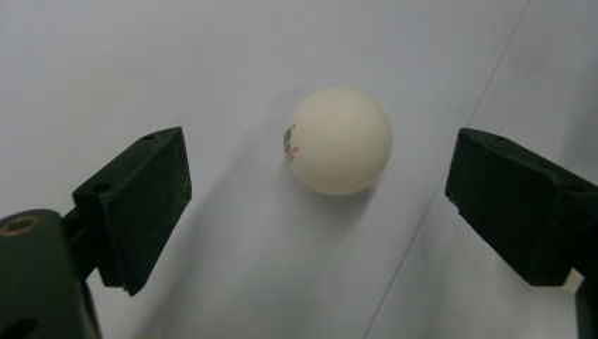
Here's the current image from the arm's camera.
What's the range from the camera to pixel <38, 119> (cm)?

12.2

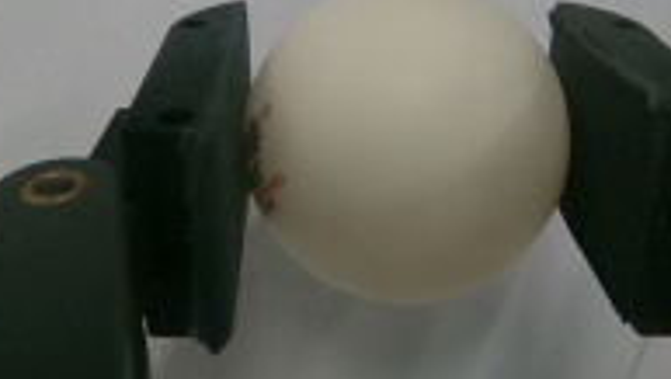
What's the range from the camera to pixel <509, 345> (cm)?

12.0

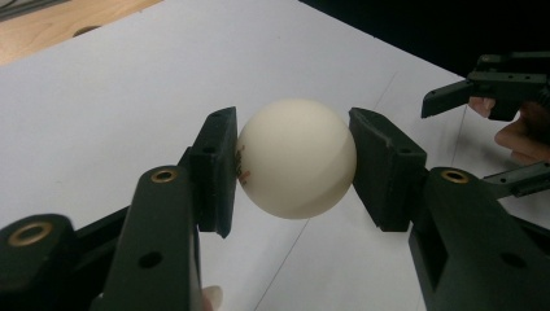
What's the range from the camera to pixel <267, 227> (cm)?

20.6

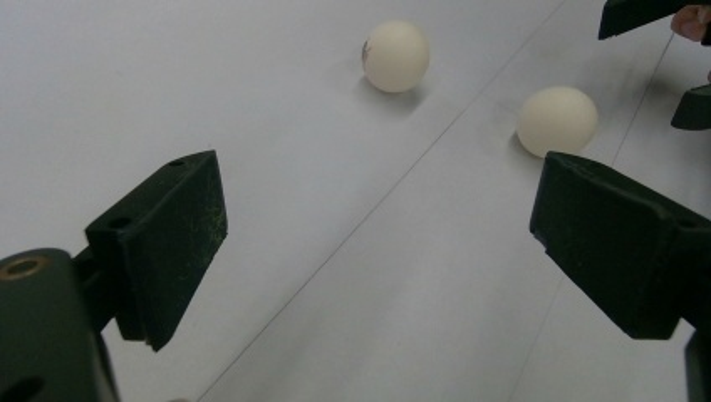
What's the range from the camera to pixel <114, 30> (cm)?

22.1

